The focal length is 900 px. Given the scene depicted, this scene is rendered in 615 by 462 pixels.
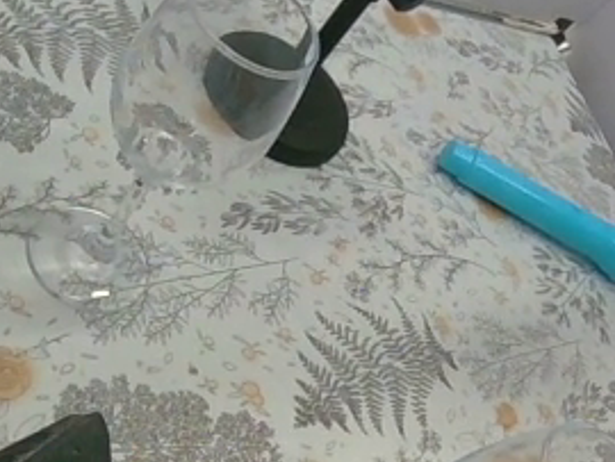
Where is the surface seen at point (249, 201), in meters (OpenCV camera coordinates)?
(-0.038, -0.019, 0.615)

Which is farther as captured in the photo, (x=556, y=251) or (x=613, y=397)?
(x=556, y=251)

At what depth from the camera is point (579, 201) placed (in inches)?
33.88

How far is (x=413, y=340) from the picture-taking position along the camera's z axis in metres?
0.624

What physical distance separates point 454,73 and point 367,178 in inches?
8.42

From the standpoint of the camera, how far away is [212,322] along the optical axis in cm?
54.0

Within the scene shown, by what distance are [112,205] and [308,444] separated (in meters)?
0.185

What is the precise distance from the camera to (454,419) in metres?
0.604

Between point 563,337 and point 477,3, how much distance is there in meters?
0.415

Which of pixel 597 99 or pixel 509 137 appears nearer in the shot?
pixel 509 137

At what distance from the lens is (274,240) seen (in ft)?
1.989

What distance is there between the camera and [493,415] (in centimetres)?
62.8

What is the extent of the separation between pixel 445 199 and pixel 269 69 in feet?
1.220

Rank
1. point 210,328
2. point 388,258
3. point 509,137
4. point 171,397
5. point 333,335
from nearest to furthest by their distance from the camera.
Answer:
point 171,397 → point 210,328 → point 333,335 → point 388,258 → point 509,137

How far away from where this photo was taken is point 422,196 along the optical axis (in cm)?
72.4

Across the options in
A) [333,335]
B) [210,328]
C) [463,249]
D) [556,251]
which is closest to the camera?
[210,328]

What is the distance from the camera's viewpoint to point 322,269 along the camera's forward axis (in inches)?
24.23

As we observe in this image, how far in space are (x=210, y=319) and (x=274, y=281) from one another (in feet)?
0.203

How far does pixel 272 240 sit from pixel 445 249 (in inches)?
6.46

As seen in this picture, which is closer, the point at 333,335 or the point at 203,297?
the point at 203,297

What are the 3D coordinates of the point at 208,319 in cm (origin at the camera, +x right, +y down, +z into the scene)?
(-5.9, 5.4, 54.0)

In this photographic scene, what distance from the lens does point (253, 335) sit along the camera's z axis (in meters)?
0.551

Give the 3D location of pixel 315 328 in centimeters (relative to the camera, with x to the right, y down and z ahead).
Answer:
(0.6, 6.4, 58.2)
